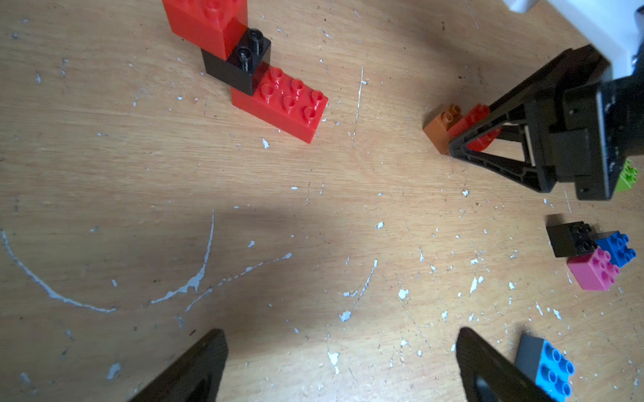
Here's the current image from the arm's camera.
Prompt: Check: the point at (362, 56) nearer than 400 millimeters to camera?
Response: Yes.

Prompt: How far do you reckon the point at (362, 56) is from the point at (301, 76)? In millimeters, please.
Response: 70 millimeters.

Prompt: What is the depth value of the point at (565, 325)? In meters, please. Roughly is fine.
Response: 0.21 meters.

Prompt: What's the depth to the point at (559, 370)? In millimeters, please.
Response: 178 millimeters.

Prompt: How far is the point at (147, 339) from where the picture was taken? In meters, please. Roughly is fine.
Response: 0.13 meters.

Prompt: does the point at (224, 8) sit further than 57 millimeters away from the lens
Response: Yes.

